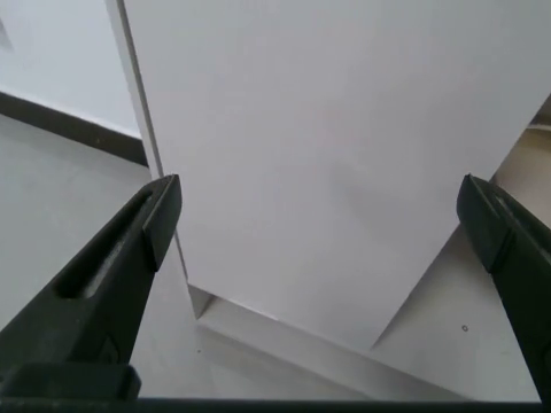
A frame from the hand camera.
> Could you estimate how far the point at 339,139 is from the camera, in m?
0.271 m or so.
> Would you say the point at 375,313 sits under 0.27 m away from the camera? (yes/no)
no
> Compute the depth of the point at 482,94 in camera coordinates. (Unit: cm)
Somewhere near 21.2 cm.
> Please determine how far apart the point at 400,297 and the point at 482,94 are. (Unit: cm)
Somewhere around 22.9 cm.
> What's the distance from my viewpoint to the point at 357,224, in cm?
Roughly 32.5 cm.
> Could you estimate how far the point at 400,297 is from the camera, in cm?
Around 37.6 cm.
